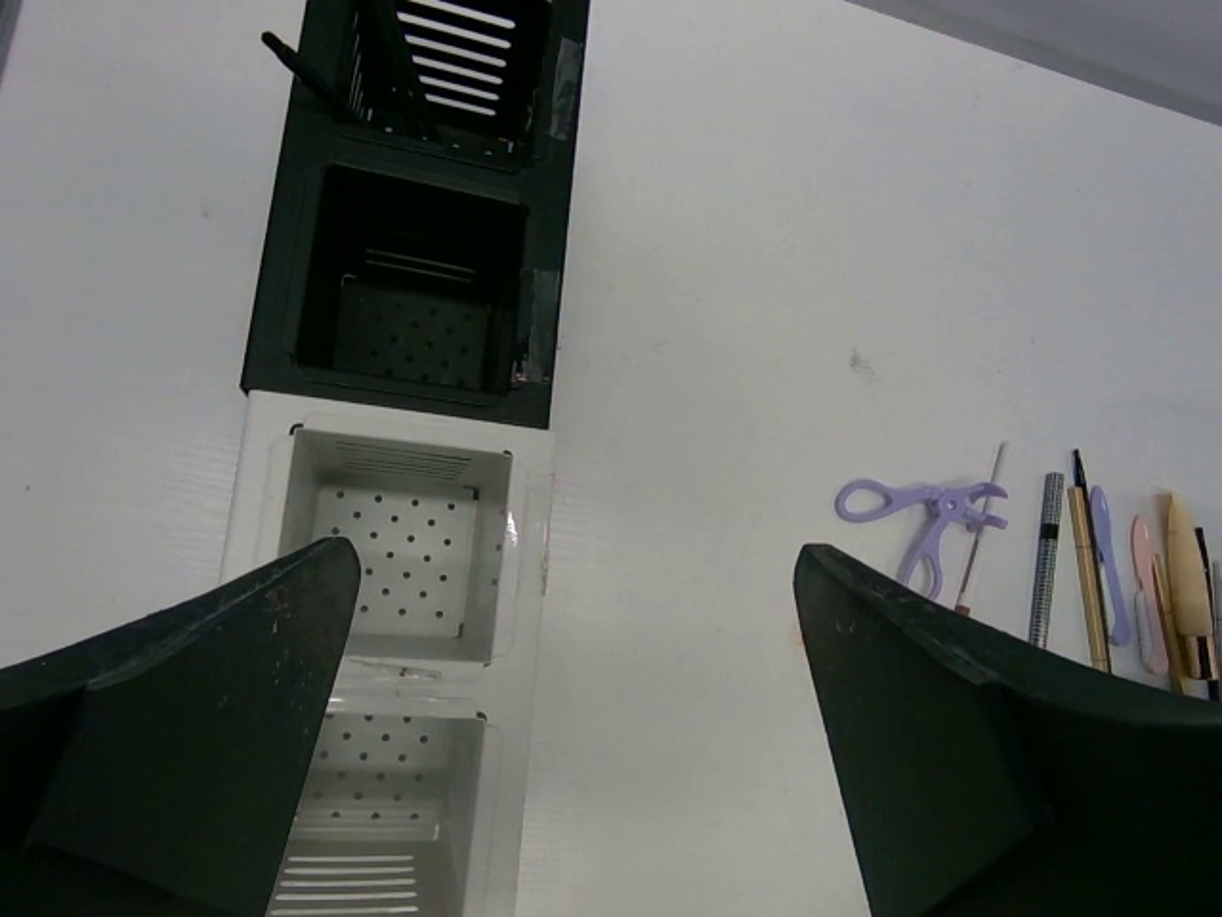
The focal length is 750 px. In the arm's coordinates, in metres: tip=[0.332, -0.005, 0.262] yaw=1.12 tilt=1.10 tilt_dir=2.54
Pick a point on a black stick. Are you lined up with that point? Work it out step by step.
Black stick: pixel (302, 71)
Going straight down, the gripper lands at: (491, 582)
Offset right in the picture ≈ -0.073 m
Offset up in the picture ≈ 0.166 m
Picture right, in the arm's axes = (cos(yaw), sin(yaw)) = (cos(1.12), sin(1.12)) = (0.436, 0.900)
Picture up, in the arm's axes = (-sin(yaw), cos(yaw)) = (-0.900, 0.436)
Move = offset right × picture right + offset up × picture up = -0.073 × (0.436, 0.900) + 0.166 × (-0.900, 0.436) = (-0.181, 0.007) m
Target = tip + move = (0.332, -0.005) + (-0.181, 0.007) = (0.151, 0.002) m
Length of the move = √((-0.181)² + 0.007²) = 0.181 m
Lined up (within 0.02 m)? 0.181 ≥ 0.02, so no
